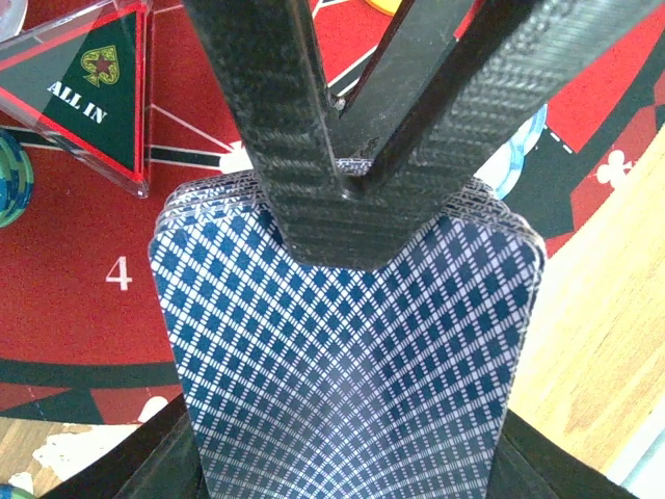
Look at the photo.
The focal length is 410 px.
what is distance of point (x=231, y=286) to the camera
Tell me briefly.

Seen from the camera, point (x=231, y=286) lies at a depth of 6.2 centimeters.

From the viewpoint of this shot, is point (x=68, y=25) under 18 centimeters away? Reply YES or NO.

YES.

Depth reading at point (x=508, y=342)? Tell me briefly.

The camera is separated from point (x=508, y=342) by 6.0 centimeters.

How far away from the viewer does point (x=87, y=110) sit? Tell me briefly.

Point (x=87, y=110) appears at a camera distance of 13.7 centimeters.

